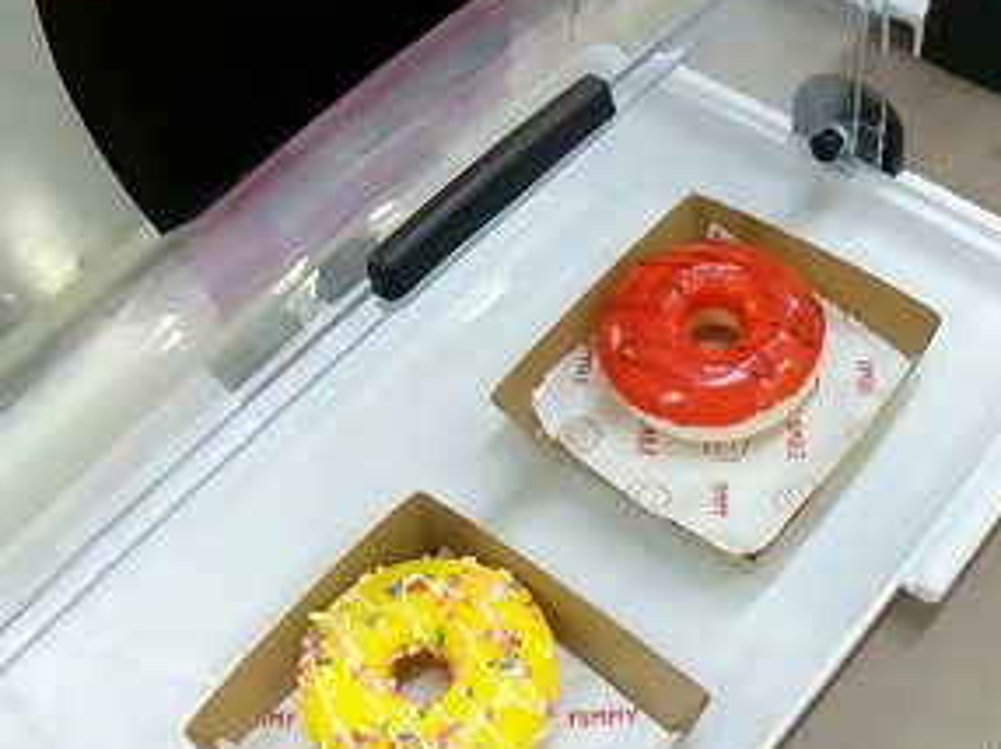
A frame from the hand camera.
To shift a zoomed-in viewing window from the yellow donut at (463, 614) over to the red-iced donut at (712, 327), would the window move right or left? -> right
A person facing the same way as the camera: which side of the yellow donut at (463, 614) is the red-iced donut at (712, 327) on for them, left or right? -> right
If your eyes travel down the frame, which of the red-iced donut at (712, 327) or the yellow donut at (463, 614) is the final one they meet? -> the yellow donut
